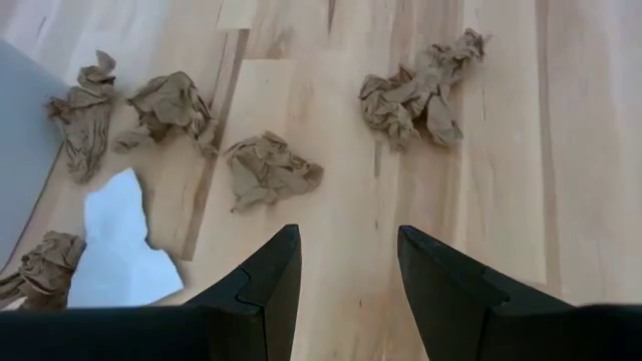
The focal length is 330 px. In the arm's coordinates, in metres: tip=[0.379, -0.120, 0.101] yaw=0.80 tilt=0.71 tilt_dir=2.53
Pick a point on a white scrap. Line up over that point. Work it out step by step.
White scrap: pixel (118, 239)
Where the gripper would land: (362, 268)
Error right in the picture: about -0.172 m
Error up in the picture: about 0.022 m
Picture right, in the arm's axes = (cos(yaw), sin(yaw)) = (cos(0.80), sin(0.80)) = (0.697, 0.717)
Picture up, in the arm's axes = (-sin(yaw), cos(yaw)) = (-0.717, 0.697)
Move = error right * picture right + error up * picture up = -0.172 * (0.697, 0.717) + 0.022 * (-0.717, 0.697) = (-0.136, -0.108) m
Goal = tip + move = (0.379, -0.120) + (-0.136, -0.108) = (0.243, -0.228) m
Length of the move = sqrt((-0.136)^2 + (-0.108)^2) = 0.174 m
Already lined up (within 0.02 m)? 0.174 >= 0.02, so no
